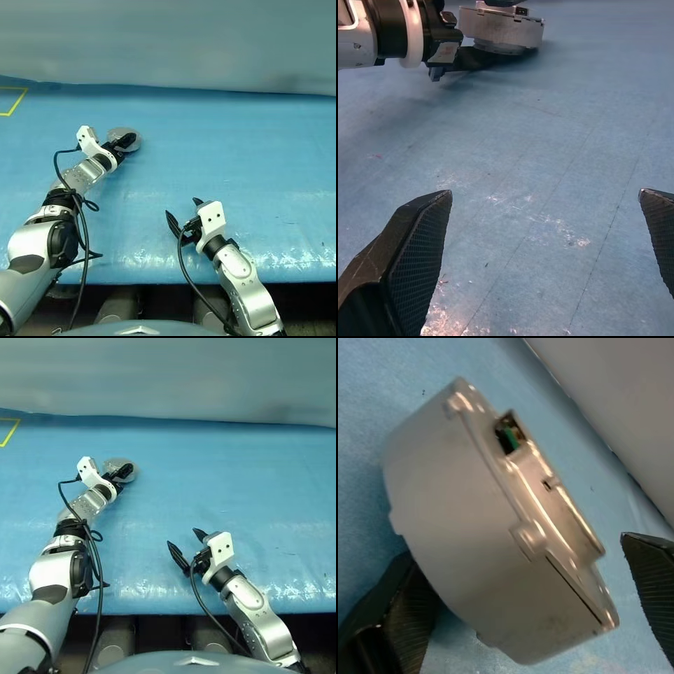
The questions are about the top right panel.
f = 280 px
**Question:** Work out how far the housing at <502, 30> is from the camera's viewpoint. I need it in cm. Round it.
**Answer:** 30 cm

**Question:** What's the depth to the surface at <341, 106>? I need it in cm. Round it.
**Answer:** 33 cm

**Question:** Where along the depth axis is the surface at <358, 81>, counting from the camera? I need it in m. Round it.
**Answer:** 0.38 m

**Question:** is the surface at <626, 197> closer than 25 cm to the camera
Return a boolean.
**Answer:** true

